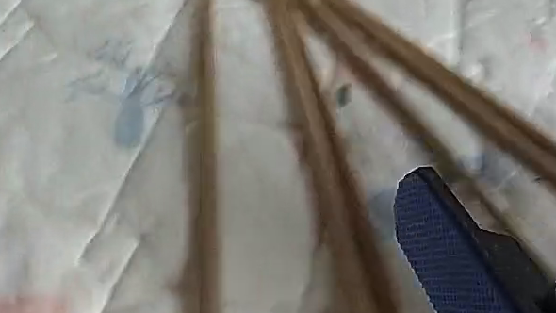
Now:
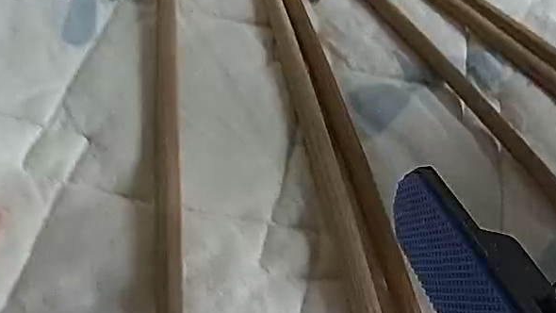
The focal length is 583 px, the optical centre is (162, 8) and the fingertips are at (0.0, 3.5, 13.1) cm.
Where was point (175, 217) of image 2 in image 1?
[217, 304]
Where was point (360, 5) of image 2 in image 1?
[384, 108]
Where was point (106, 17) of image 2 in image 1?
[153, 121]
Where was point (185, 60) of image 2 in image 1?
[224, 165]
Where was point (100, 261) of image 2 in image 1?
out of view
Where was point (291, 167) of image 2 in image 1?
[317, 263]
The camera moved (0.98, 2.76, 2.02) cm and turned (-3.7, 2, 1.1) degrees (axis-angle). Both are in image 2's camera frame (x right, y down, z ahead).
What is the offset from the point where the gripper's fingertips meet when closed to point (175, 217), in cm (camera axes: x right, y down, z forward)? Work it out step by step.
Match in image 1: (217, 304)
Lens distortion: too large to triangulate
Estimated depth ≈ 15.6 cm
Right of the camera ≈ 0.4 cm
Down from the camera ≈ 5.8 cm
From the fingertips = (right, down, depth) − fingertips = (0.4, 5.8, 15.6) − (0.0, 3.5, 13.1) = (0.4, 2.3, 2.5) cm
Between the fingers? no
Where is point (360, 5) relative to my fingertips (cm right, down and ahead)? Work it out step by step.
Match in image 1: (384, 108)
Lens distortion: too large to triangulate
Estimated depth ≈ 22.8 cm
Right of the camera ≈ 8.1 cm
Down from the camera ≈ -0.1 cm
From the fingertips = (right, down, depth) − fingertips = (8.1, -0.1, 22.8) − (0.0, 3.5, 13.1) = (8.1, -3.6, 9.7) cm
Between the fingers? no
